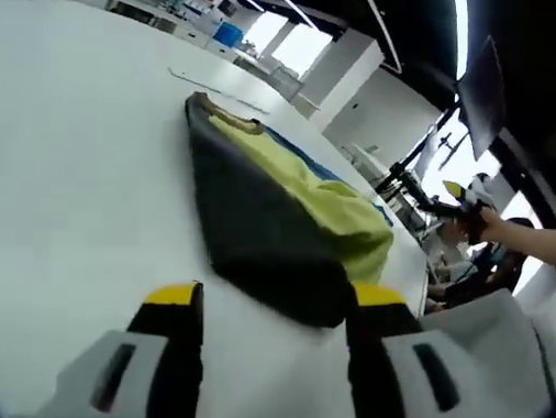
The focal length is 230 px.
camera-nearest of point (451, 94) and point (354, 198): point (354, 198)
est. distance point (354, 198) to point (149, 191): 0.19 m
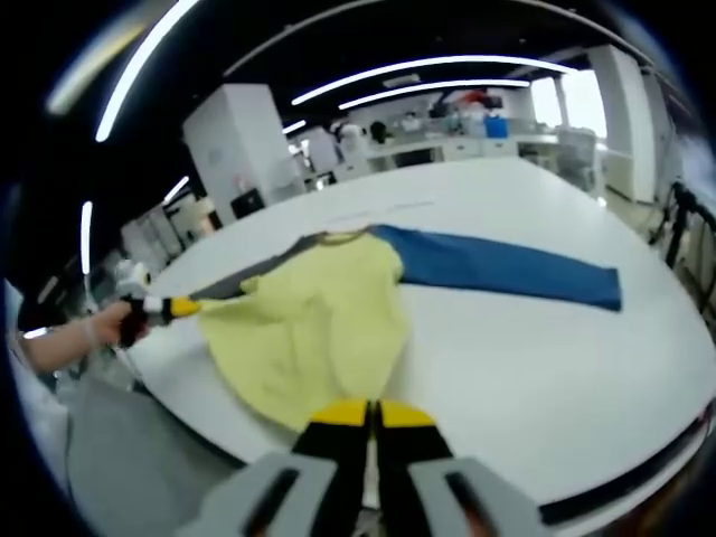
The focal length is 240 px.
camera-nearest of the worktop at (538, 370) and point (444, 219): the worktop at (538, 370)
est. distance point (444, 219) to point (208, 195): 3.57 m
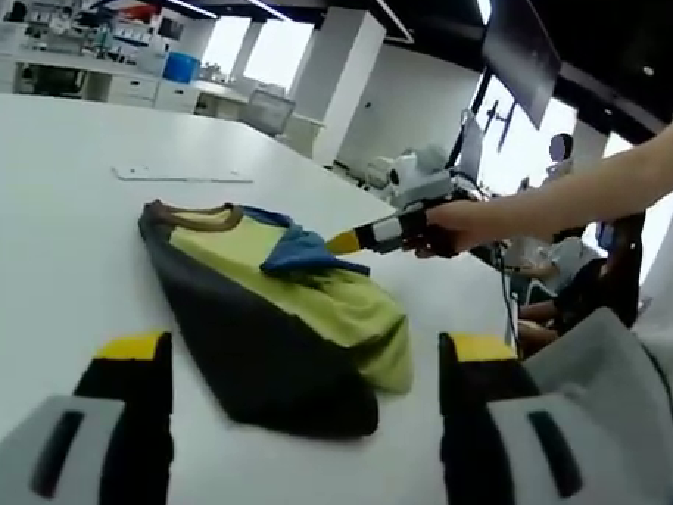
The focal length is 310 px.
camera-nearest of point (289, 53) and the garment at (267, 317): the garment at (267, 317)
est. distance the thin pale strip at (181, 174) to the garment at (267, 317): 0.38 m
